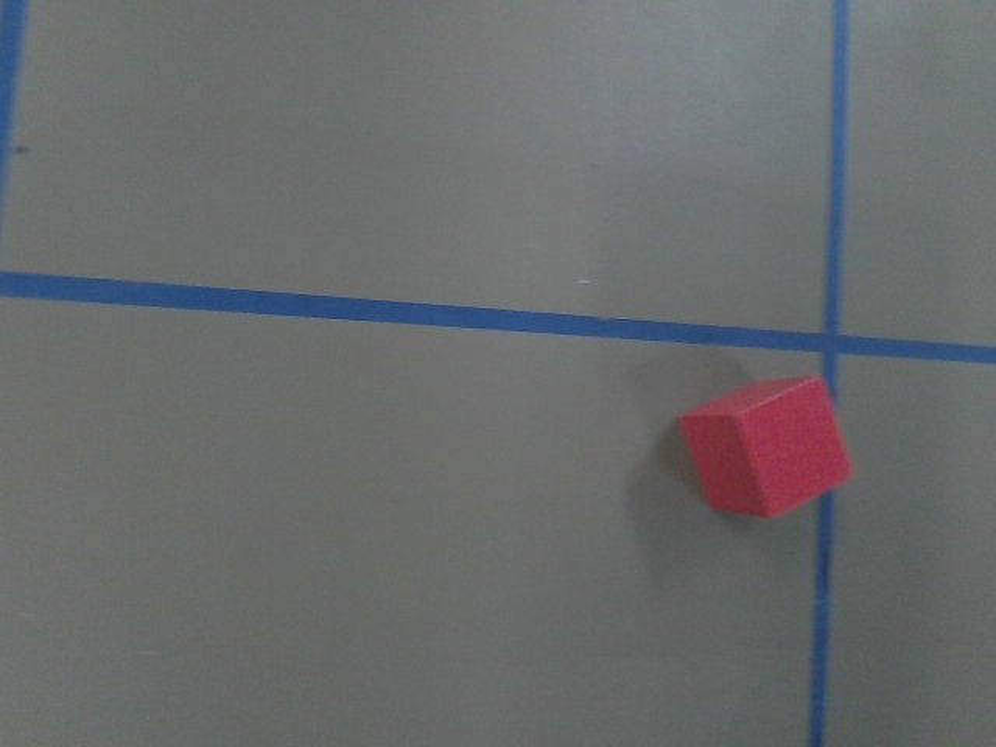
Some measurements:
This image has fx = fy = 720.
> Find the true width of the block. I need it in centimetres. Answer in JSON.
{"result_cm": 6.7}
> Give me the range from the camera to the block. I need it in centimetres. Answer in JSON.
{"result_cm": 32.8}
